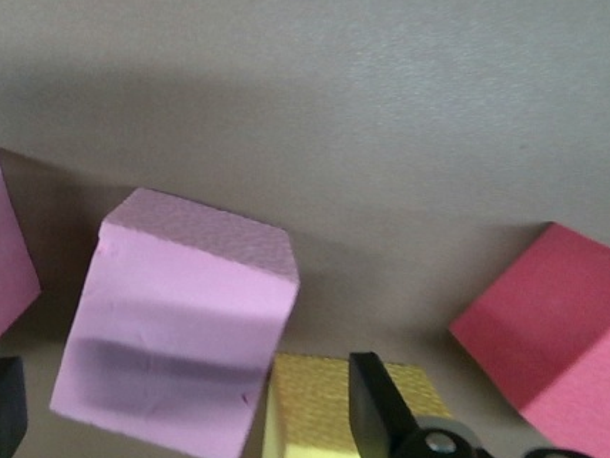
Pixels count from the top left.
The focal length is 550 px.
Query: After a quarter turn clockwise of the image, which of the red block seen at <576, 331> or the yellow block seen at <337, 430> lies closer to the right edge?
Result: The red block.
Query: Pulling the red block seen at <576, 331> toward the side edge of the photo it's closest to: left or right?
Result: Right.
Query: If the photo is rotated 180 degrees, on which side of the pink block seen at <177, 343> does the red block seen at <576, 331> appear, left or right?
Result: Left.
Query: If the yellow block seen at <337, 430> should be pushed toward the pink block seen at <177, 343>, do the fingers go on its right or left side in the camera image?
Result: Right.
